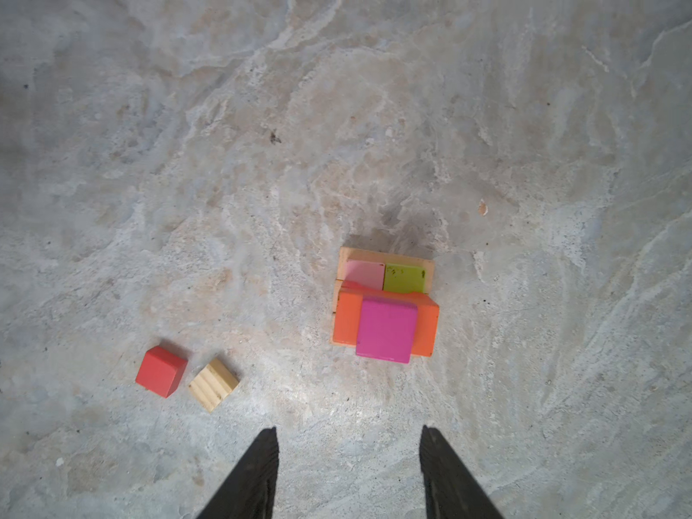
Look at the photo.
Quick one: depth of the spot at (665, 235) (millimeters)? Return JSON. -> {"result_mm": 229}
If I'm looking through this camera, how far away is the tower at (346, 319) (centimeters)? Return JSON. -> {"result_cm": 17.0}
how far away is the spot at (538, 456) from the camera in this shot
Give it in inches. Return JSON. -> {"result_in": 9.5}
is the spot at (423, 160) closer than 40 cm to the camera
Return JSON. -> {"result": true}
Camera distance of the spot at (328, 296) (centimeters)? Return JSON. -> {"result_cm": 24.7}
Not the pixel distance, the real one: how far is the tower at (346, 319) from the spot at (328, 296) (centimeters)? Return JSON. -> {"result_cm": 7.8}
